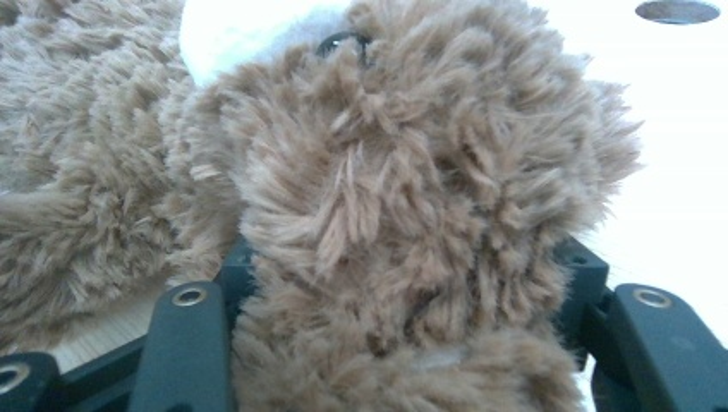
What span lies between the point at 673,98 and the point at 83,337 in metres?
0.299

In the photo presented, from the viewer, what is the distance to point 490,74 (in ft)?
0.241

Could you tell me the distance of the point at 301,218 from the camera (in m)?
0.073

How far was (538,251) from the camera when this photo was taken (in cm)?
7.2

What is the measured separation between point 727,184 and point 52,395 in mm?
229

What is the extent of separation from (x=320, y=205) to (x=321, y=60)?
1.19 inches

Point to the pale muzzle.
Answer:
(249, 35)

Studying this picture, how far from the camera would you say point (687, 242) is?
0.464ft

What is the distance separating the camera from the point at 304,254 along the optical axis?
7.1cm

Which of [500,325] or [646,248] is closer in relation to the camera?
[500,325]

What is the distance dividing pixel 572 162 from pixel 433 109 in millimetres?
30

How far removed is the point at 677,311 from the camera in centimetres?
6.3

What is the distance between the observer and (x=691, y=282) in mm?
131

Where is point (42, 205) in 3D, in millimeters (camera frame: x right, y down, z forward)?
(-102, 0, 118)

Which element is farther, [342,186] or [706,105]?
[706,105]

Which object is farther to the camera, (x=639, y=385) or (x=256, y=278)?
(x=256, y=278)

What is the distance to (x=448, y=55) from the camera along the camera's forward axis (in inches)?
2.87

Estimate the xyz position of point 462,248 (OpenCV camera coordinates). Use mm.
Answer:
(18, 8, 69)
